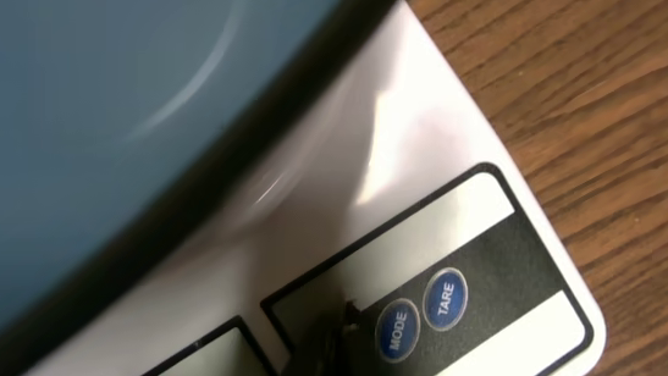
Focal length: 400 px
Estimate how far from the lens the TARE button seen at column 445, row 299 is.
9.8 centimetres
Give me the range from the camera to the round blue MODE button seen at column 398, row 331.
9.7 centimetres
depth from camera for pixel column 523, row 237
9.9 centimetres
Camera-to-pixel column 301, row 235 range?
9.7 centimetres
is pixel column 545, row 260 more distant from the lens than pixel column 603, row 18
No
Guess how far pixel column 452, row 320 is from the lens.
9.8 centimetres
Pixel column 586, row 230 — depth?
11.8 centimetres
